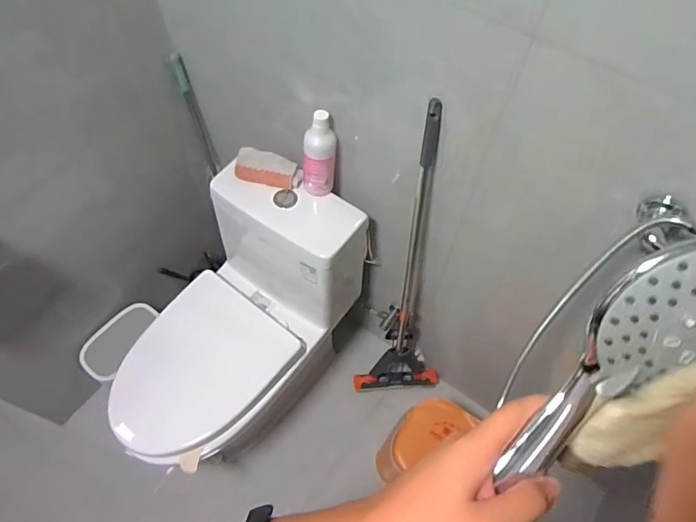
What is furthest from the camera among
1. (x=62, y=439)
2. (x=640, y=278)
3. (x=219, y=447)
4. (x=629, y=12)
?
(x=62, y=439)

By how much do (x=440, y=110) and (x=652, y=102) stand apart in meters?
0.304

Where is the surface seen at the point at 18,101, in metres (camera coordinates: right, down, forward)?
(-0.716, -0.341, 1.060)

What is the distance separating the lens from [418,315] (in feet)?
4.542

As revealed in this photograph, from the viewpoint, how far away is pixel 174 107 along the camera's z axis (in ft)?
4.685

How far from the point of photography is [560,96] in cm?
70.6

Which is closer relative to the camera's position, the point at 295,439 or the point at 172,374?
the point at 172,374

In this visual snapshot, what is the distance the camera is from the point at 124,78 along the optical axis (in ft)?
4.211

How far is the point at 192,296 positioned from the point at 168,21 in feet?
2.211

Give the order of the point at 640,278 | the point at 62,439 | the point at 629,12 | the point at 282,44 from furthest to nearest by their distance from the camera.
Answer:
the point at 62,439, the point at 282,44, the point at 629,12, the point at 640,278

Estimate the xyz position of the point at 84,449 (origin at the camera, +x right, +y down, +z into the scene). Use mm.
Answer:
(-884, 635, 1521)

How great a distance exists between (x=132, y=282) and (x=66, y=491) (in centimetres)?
74.3

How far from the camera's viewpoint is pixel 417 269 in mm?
1195

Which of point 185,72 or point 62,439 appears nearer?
point 185,72

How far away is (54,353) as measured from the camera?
4.154 feet

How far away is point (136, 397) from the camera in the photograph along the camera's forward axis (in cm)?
128.4

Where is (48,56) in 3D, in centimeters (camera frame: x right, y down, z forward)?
(-65.9, -44.2, 108.4)

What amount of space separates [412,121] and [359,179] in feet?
0.954

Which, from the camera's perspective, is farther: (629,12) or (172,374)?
(172,374)

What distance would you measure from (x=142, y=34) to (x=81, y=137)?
0.987 feet

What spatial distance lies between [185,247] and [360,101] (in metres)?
0.947

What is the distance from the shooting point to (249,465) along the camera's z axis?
5.086ft

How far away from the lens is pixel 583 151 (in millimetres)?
745
